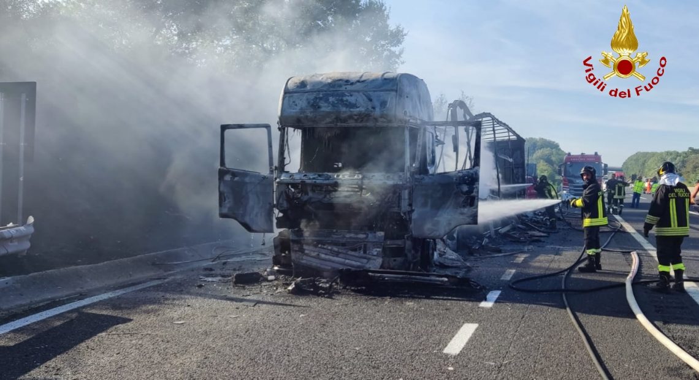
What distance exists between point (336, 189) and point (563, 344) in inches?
144

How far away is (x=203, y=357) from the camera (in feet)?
15.8

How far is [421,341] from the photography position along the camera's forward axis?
5.25 metres

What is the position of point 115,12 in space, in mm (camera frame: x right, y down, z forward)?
(-7281, -5525, 18891)

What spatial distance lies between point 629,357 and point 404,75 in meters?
4.95

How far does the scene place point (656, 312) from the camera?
6375 millimetres

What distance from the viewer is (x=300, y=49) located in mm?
22844

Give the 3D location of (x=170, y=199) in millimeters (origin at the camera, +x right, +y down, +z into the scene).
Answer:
(-4855, 258, 16484)

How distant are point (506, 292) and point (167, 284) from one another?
4.47 meters

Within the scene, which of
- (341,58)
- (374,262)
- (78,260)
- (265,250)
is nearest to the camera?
(374,262)

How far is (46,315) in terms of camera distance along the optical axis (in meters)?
6.20

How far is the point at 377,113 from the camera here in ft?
26.7

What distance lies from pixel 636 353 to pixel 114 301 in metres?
5.42

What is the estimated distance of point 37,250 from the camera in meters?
10.4

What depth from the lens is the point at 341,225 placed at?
8.16m

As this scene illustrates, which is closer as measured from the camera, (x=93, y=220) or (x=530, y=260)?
(x=530, y=260)

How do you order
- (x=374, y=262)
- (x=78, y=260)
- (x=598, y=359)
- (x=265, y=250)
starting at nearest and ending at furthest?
(x=598, y=359)
(x=374, y=262)
(x=78, y=260)
(x=265, y=250)

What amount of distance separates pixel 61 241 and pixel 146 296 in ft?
16.4

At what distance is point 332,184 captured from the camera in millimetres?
7855

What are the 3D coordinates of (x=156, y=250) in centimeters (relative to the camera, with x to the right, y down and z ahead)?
(-385, 120, 1207)

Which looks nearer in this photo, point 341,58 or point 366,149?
point 366,149

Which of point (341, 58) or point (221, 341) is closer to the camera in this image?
point (221, 341)

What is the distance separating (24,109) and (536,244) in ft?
35.1
